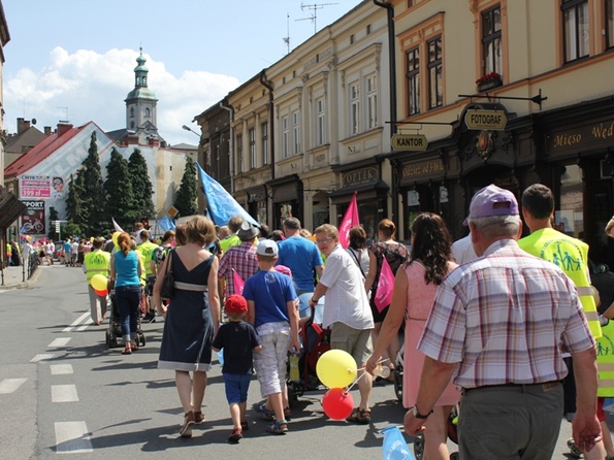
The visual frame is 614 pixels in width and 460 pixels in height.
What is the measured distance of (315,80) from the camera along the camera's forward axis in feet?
89.1

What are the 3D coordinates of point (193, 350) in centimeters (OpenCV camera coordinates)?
(-102, 108, 678)

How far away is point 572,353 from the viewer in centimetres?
322

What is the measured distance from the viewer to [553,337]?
311 centimetres

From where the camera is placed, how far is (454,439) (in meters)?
5.51

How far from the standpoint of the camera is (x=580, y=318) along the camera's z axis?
319cm

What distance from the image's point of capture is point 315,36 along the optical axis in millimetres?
26342

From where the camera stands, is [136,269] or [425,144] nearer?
[136,269]

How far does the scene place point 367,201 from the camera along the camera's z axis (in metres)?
23.2

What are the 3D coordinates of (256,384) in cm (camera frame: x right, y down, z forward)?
(-61, 187, 920)

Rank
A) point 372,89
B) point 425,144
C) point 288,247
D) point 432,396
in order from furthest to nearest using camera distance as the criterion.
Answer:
point 372,89 > point 425,144 > point 288,247 > point 432,396

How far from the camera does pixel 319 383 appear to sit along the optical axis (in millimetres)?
7898

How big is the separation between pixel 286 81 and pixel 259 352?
24.8 meters

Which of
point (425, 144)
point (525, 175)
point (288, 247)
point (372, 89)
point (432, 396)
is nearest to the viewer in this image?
point (432, 396)

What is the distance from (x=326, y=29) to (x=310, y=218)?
7.03 metres

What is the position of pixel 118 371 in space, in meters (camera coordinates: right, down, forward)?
(-2.47, 1.85, 9.91)

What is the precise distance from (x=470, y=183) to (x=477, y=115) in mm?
3065

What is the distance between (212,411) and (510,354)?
16.8 ft

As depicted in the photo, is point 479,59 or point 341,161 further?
point 341,161

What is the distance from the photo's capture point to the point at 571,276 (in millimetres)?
4806

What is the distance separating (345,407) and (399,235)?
15390mm

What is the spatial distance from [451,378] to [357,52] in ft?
69.6

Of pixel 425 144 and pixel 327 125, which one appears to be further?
pixel 327 125
